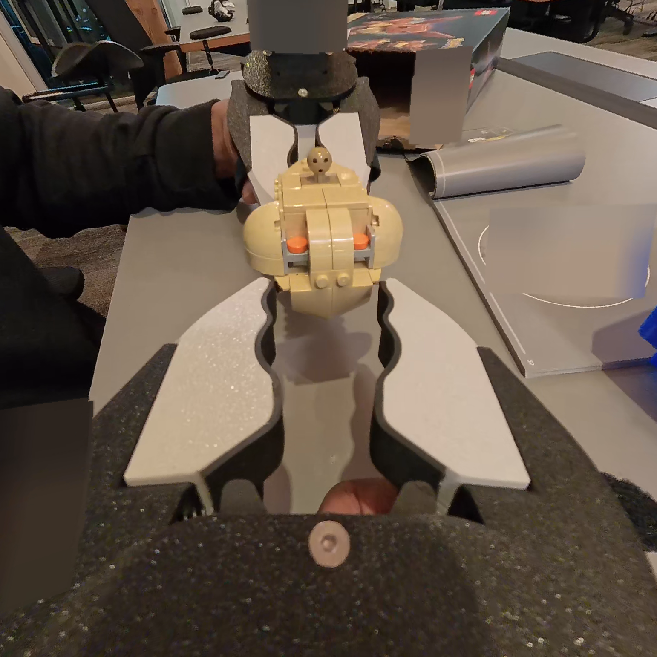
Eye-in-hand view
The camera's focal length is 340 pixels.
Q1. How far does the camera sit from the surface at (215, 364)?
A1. About 8.6 cm.

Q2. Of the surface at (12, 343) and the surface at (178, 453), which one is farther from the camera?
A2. The surface at (12, 343) sits farther back.

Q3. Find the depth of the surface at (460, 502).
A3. Roughly 6.5 cm from the viewpoint.

